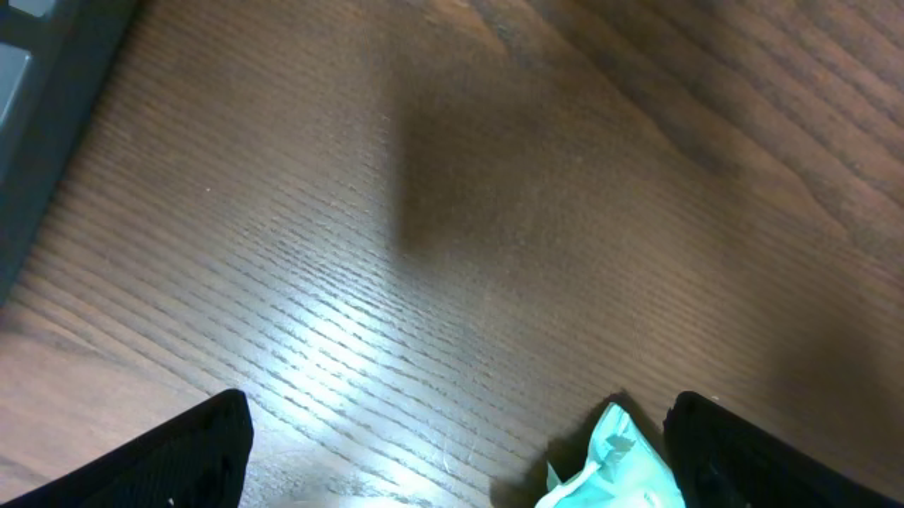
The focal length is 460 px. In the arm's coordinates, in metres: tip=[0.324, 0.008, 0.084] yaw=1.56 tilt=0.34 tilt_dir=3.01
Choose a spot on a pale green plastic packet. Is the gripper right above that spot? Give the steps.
Pale green plastic packet: at (626, 479)
Going straight down, the gripper lands at: (443, 309)
Gap right in the picture ≈ 0.076 m
Gap up in the picture ≈ -0.066 m
Picture right, in the arm's axes = (cos(yaw), sin(yaw)) = (cos(1.56), sin(1.56)) = (0.011, 1.000)
Picture up, in the arm's axes = (-sin(yaw), cos(yaw)) = (-1.000, 0.011)
Move = gap right · picture right + gap up · picture up = 0.076 · (0.011, 1.000) + (-0.066) · (-1.000, 0.011) = (0.067, 0.075) m
New position = tip + move = (0.324, 0.008) + (0.067, 0.075) = (0.391, 0.083) m
Length of the move = √(0.067² + 0.075²) = 0.101 m
Lined up (within 0.02 m)? 0.101 ≥ 0.02, so no
